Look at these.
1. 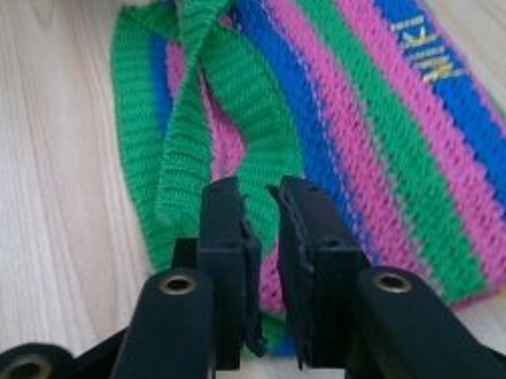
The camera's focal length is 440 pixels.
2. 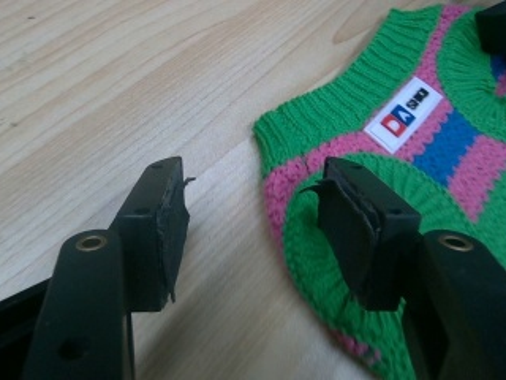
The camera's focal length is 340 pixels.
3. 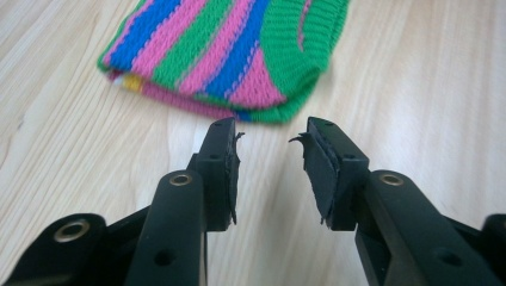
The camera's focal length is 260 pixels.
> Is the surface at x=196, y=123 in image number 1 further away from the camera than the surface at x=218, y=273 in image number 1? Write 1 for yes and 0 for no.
1
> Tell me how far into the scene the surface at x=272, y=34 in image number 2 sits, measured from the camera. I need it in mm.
about 157 mm
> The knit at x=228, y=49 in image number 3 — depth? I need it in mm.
about 162 mm
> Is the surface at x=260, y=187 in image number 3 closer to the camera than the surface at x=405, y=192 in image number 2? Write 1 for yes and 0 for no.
0
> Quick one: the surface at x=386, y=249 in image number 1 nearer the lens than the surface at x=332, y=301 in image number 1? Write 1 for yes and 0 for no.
0
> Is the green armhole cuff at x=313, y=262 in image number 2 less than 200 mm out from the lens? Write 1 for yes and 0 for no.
1
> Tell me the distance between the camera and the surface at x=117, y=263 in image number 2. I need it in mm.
about 63 mm
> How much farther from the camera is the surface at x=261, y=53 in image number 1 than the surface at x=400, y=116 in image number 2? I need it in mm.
39 mm
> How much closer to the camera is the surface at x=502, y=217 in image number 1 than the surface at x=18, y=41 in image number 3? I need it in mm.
62 mm
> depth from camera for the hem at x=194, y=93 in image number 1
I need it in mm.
about 161 mm
